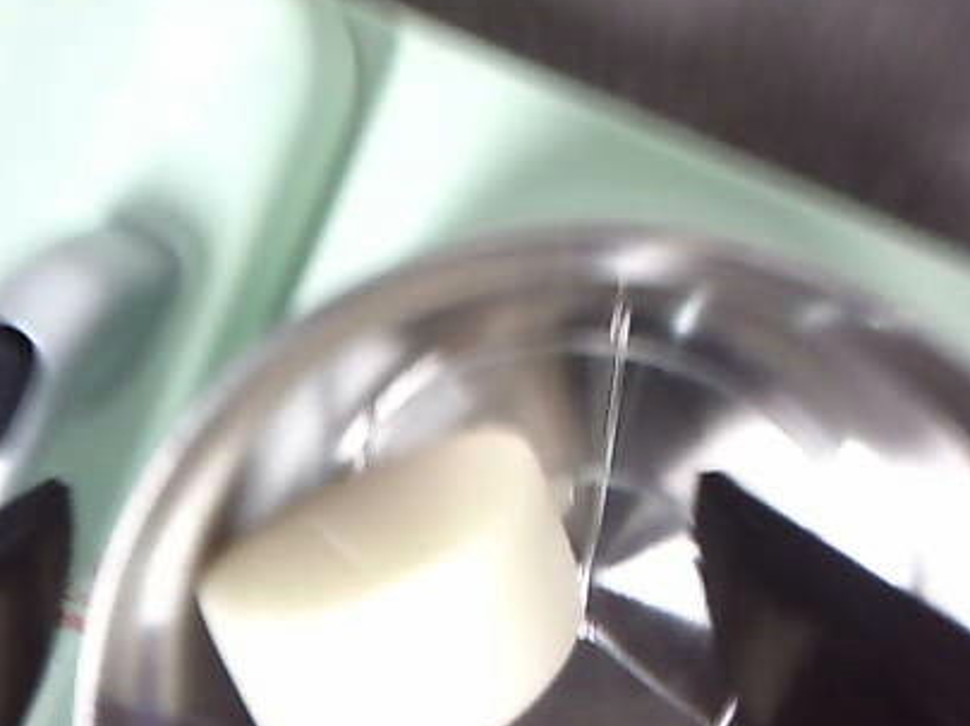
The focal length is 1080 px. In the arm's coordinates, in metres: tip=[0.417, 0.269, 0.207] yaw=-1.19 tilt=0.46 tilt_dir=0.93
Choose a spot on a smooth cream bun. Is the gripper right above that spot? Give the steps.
Smooth cream bun: at (401, 628)
Spot straight below the gripper: (469, 440)
Gap right in the image ≈ -0.007 m
Gap up in the image ≈ -0.024 m
Image right, in the arm's axes = (cos(yaw), sin(yaw)) = (cos(-1.19), sin(-1.19)) = (0.372, -0.928)
Image up, in the arm's axes = (-sin(yaw), cos(yaw)) = (0.928, 0.372)
Move = gap right · image right + gap up · image up = -0.007 · (0.372, -0.928) + (-0.024) · (0.928, 0.372) = (-0.025, -0.002) m
Goal = tip + move = (0.417, 0.269) + (-0.025, -0.002) = (0.392, 0.267) m
Distance to move = √((-0.025)² + (-0.002)²) = 0.025 m
Lined up (within 0.02 m)? 0.025 ≥ 0.02, so no
